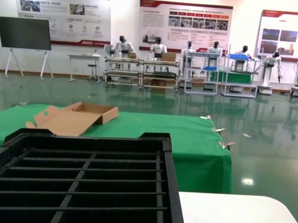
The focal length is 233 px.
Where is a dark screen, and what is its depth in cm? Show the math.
Location: (23, 33)
Edges: (23, 48), (25, 18)
Size in the image = sqrt((25 - 23)^2 + (48 - 18)^2) = 30 px
Real size: about 83.1 cm
Depth = focal length * real size / size in the image = 233 * 83.1 / 30 = 645.4 cm
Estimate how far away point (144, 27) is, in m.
7.724
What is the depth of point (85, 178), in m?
0.419
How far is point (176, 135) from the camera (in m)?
1.116
